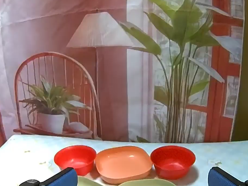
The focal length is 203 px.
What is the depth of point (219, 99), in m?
0.683
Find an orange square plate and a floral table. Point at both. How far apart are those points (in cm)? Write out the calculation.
Orange square plate: at (123, 163), depth ≈ 57.4 cm
Floral table: at (233, 162), depth ≈ 57.5 cm
Offset across the image ≈ 33.8 cm
Depth offset = 57.5 − 57.4 = 0.1 cm
Total distance = √(offset across the image² + depth offset²) = √(33.8² + 0.1²) = 33.8 cm
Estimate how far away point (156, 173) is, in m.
0.522
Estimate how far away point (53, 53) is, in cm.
69.3
